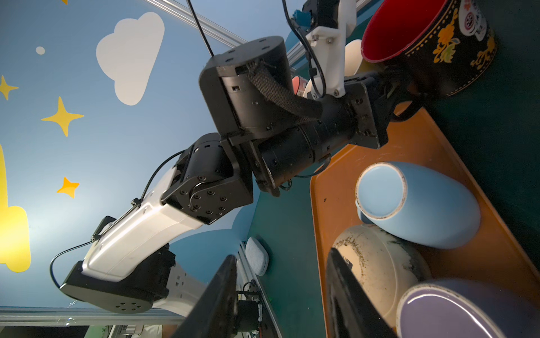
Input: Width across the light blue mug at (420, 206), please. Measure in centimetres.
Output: Approximately 7.1 centimetres.
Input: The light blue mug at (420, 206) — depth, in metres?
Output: Approximately 0.173 metres.
